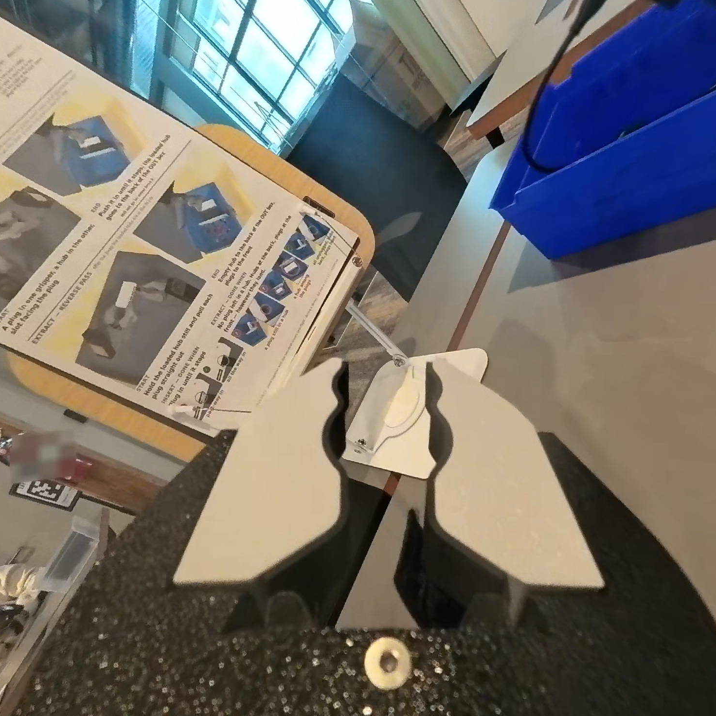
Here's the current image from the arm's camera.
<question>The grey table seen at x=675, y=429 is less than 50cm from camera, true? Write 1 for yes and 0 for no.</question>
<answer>1</answer>
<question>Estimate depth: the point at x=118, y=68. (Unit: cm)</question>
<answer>Around 473.2cm.</answer>
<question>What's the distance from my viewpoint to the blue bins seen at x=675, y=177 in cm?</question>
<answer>Around 31.6cm.</answer>
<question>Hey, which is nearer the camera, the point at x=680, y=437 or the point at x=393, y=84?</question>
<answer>The point at x=680, y=437.</answer>
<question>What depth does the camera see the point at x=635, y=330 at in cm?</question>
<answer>Around 31.6cm.</answer>
